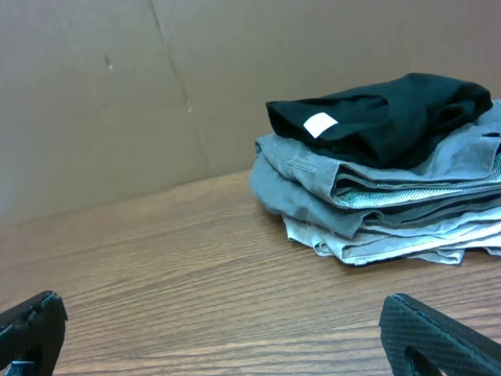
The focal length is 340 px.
the small black cloth at (398, 115) fingertip range = 12.9 inches
hand lateral shift for the gray garment at (500, 153) = right by 9.6 inches
the gray garment at (500, 153) distance along gripper axis = 8.3 inches
